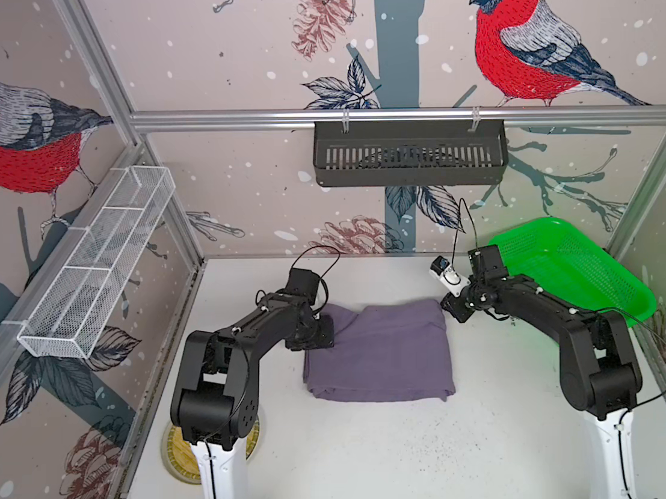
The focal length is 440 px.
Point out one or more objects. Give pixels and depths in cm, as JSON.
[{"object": "black hanging wire basket", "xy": [346, 154], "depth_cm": 97.4}]
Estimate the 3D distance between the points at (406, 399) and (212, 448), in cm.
46.6
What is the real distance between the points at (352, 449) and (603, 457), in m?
0.467
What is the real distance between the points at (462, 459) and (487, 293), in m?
0.339
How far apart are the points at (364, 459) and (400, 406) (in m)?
0.136
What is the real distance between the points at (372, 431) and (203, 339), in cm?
47.2
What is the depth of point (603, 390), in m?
0.604
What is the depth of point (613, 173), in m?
1.092
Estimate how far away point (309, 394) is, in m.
0.938
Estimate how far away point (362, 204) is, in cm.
117.4
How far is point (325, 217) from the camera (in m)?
1.211
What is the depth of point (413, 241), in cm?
127.2
